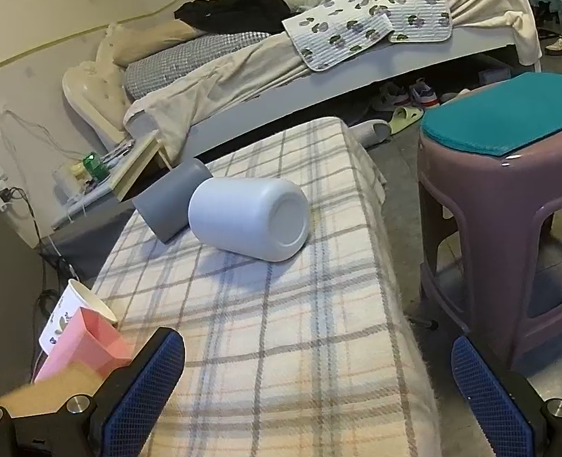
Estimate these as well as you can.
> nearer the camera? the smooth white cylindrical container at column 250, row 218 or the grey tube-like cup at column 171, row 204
The closer one is the smooth white cylindrical container.
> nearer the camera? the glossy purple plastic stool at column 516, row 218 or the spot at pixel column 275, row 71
The closer one is the glossy purple plastic stool at column 516, row 218.
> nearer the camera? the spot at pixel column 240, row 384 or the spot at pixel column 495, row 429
The closer one is the spot at pixel column 495, row 429.
